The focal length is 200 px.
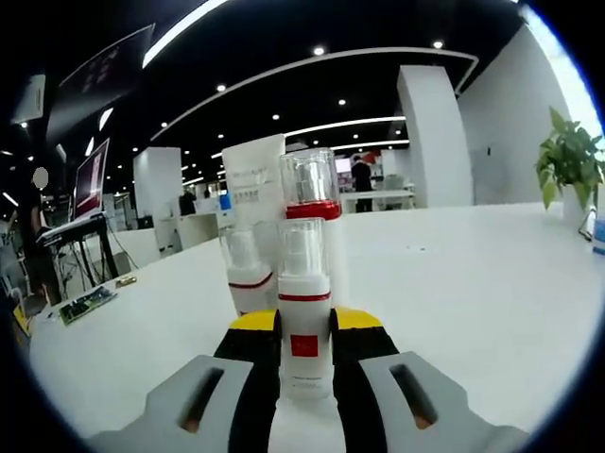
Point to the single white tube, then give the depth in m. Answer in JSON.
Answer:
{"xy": [253, 175], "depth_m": 0.147}

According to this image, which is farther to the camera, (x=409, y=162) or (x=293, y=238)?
(x=409, y=162)

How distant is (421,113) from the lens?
206.5cm

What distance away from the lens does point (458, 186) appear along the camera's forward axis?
2.059m

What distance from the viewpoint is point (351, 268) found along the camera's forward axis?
1.169 feet

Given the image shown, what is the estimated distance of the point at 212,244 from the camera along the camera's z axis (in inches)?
26.10

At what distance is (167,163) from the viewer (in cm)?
375.9

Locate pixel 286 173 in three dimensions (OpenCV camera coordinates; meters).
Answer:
(-0.011, -0.033, 0.130)

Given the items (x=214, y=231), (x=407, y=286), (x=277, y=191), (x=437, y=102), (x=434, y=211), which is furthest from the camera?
(x=214, y=231)

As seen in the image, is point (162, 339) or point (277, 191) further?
point (162, 339)

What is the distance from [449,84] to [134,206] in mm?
7074

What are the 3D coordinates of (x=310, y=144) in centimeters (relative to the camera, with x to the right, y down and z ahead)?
(18.7, -225.8, 550.1)

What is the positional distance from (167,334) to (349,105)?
467.0 centimetres

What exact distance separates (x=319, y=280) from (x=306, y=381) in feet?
0.234

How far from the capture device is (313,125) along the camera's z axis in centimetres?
470.8

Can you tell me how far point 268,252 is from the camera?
13.2cm

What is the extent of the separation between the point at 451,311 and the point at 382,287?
4.52 inches

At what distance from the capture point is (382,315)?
0.199 m
